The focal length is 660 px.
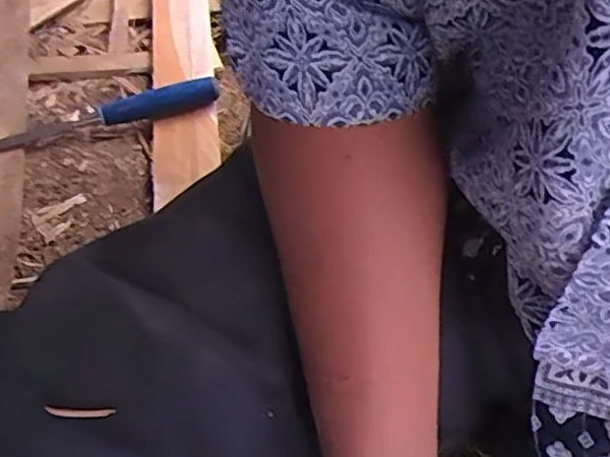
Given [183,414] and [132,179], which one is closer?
[183,414]

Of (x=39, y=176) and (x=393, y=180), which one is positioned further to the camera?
(x=39, y=176)

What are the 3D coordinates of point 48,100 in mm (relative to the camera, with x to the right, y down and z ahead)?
(-253, -127, 644)

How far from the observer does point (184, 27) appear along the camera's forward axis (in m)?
0.708

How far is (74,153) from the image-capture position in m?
0.595

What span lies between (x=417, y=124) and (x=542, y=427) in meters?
0.150

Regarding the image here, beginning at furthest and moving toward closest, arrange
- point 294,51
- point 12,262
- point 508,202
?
point 12,262
point 294,51
point 508,202

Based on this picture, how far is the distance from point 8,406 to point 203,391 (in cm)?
7.8

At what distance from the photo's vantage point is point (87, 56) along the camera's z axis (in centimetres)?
68.5

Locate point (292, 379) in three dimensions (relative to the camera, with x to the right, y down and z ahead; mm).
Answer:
(-6, 67, 292)

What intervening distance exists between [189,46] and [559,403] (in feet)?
1.770

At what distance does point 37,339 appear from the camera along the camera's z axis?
0.912 feet

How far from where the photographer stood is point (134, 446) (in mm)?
273

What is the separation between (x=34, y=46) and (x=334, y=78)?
55.2 cm

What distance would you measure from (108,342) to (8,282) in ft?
0.915

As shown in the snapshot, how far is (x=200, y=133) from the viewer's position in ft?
1.971

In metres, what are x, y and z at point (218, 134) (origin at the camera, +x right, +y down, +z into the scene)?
(-0.080, -0.087, 0.604)

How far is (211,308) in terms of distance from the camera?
0.299 metres

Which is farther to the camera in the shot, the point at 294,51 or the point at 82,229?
the point at 82,229

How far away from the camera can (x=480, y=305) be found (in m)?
0.319

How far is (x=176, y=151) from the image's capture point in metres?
0.584

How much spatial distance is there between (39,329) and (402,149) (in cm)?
17.4

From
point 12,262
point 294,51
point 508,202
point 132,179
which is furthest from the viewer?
point 132,179
